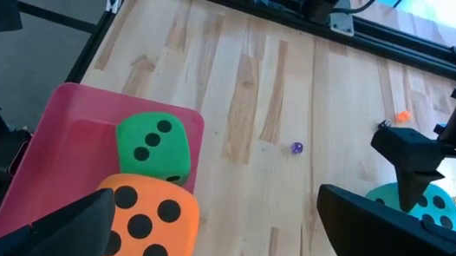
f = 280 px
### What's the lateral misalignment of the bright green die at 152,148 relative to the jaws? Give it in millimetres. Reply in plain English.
With respect to the gripper tips, the lateral displacement of the bright green die at 152,148 is 59 millimeters left.

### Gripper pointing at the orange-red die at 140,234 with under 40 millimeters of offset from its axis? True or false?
false

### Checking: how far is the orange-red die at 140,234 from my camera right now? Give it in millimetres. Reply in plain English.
The distance from the camera to the orange-red die at 140,234 is 194 millimeters.

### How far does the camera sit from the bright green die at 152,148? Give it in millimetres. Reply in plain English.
The range from the camera to the bright green die at 152,148 is 308 millimeters.

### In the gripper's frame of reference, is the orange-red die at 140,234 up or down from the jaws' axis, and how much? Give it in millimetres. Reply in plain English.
For the arm to point straight at the orange-red die at 140,234, its up/down shift in the gripper's frame is 63 millimeters down.

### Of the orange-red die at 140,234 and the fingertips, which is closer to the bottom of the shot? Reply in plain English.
The orange-red die at 140,234 is closer to the bottom edge than the fingertips.

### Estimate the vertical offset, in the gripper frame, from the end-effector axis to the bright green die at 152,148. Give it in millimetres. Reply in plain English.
The gripper's vertical error to the bright green die at 152,148, expressed in its own frame, is 46 millimeters down.

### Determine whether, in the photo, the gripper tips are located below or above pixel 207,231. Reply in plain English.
The gripper tips appear above pixel 207,231 in the photo.

